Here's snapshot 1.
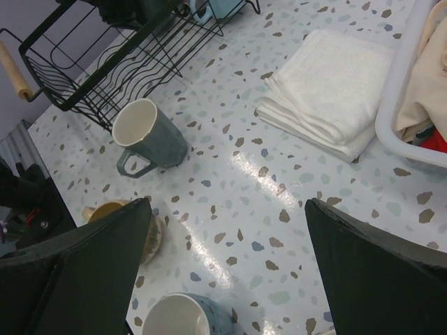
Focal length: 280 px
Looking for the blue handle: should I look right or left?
left
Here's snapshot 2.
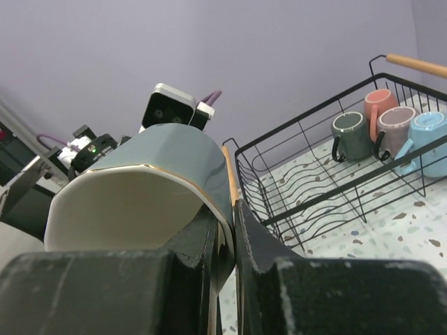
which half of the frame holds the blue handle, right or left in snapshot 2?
right
